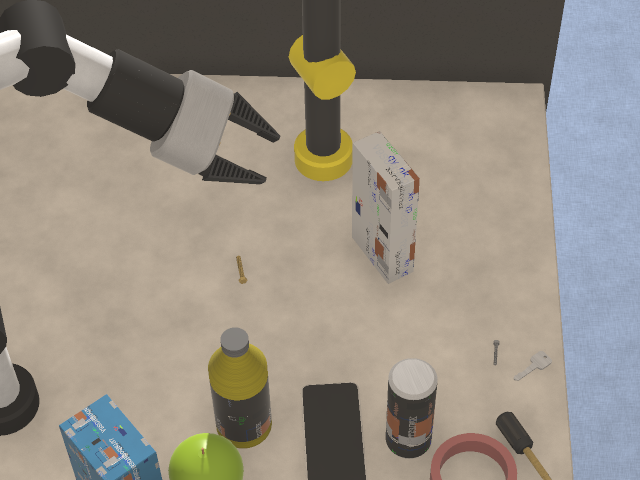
foreground pick, the spot at pixel [324, 219] vs the can seen at [410, 407]: The can seen at [410, 407]
measured depth of the key seen at [536, 363]: 160 cm
the screwdriver seen at [519, 440] camera depth: 151 cm
closer one (the spot at pixel [256, 78], the box seen at [384, 206]): The box seen at [384, 206]
camera-to-spot at pixel [366, 232] distance: 167 cm
distance between the box seen at [384, 206] and the can seen at [410, 407]: 27 cm
farthest of the spot at pixel [213, 98] and the spot at pixel [323, 418]: The spot at pixel [323, 418]
